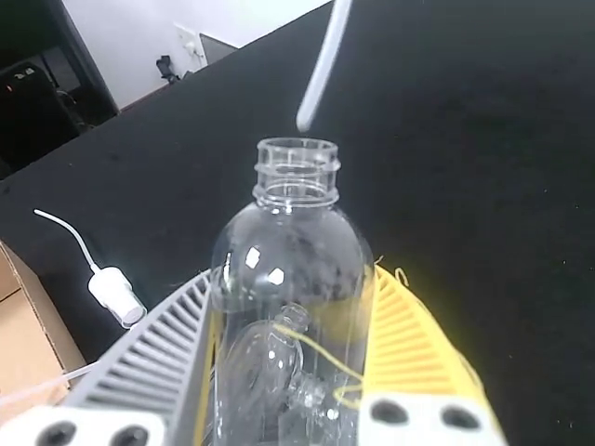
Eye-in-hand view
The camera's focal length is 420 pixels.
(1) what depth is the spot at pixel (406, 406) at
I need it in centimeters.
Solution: 7.7 cm from the camera.
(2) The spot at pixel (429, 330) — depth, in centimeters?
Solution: Around 9.9 cm.
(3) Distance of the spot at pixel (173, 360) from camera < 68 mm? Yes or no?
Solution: No
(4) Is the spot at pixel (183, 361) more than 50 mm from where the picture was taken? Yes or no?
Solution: Yes
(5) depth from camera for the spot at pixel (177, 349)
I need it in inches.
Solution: That's 3.8 in.
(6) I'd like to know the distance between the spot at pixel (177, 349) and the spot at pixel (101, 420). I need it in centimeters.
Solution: Roughly 2.4 cm in a straight line.
